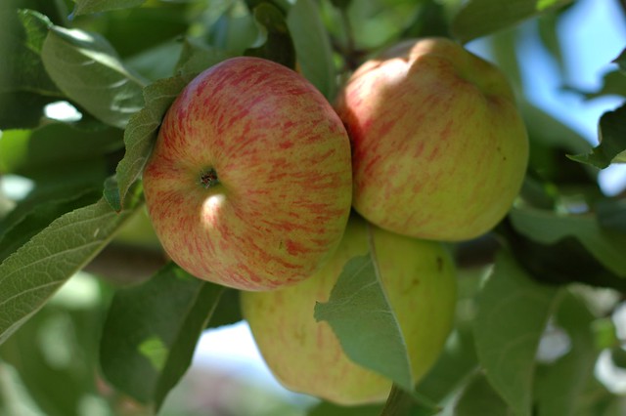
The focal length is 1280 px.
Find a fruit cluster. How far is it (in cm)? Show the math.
Location: (308, 182)
Opposite edges: (167, 249), (525, 135)
Size in the image = sqrt((525 - 167)^2 + (249 - 135)^2) = 376 px
Actual size: about 12.1 cm
Depth = focal length * actual size / size in the image = 1280 * 12.1 / 376 = 41.2 cm
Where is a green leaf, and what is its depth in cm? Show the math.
Location: (155, 332)
Opposite edges: (121, 389), (190, 275)
Size in the image = sqrt((190 - 121)^2 + (389 - 275)^2) = 133 px
Actual size: about 4.9 cm
Depth = focal length * actual size / size in the image = 1280 * 4.9 / 133 = 47.2 cm
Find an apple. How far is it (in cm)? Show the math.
Location: (250, 176)
Opposite edges: (248, 289), (250, 59)
Size in the image = sqrt((250 - 248)^2 + (289 - 59)^2) = 230 px
Actual size: about 6.9 cm
Depth = focal length * actual size / size in the image = 1280 * 6.9 / 230 = 38.4 cm
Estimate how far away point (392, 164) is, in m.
0.414
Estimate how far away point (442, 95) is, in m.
0.415
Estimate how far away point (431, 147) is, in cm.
41.1
